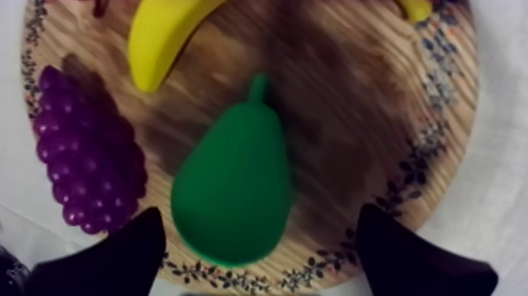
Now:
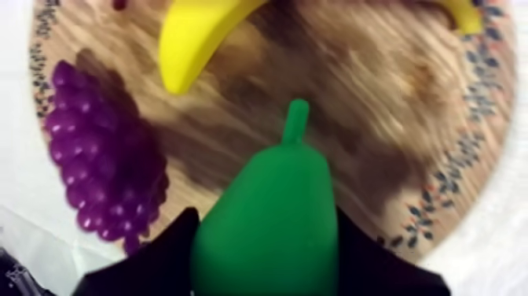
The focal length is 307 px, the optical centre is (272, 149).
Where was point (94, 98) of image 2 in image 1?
[76, 99]
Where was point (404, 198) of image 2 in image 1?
[369, 190]
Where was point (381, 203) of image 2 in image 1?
[347, 194]
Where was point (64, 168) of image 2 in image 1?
[50, 166]
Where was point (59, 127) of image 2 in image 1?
[45, 127]
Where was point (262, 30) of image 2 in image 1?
[222, 30]
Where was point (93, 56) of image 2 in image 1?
[77, 60]
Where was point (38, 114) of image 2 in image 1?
[30, 116]
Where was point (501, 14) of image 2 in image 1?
[455, 0]
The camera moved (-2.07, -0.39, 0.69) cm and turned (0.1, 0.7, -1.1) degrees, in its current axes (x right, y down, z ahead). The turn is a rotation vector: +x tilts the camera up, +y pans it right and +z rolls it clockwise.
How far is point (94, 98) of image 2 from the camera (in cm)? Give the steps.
Same point in image 1: (76, 99)
Lens distortion: too large to triangulate
Depth by eye ~ 14.1 cm
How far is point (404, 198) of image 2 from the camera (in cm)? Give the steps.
Same point in image 1: (369, 190)
Lens distortion: too large to triangulate
Depth by eye ~ 15.2 cm
